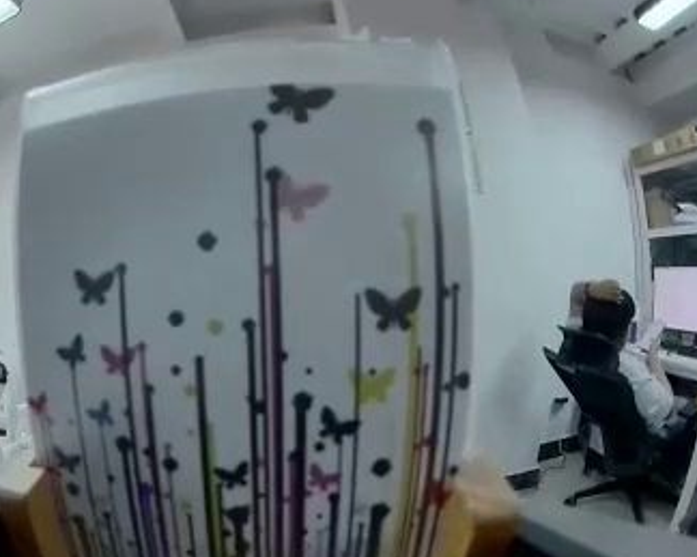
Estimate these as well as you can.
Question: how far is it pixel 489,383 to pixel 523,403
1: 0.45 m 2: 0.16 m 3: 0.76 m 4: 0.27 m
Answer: 4

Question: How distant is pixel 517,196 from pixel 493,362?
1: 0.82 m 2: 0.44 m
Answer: 1

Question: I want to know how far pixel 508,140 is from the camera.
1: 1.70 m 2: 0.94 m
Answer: 1

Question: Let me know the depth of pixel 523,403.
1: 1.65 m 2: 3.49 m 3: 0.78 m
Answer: 1

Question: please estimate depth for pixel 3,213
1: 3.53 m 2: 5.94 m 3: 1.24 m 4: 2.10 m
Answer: 3

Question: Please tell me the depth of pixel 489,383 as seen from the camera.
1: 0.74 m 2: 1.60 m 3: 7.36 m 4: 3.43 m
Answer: 2

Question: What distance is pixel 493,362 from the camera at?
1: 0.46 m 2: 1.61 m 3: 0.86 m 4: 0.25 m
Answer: 2

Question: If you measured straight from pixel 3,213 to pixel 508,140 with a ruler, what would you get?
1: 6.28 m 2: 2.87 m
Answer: 2

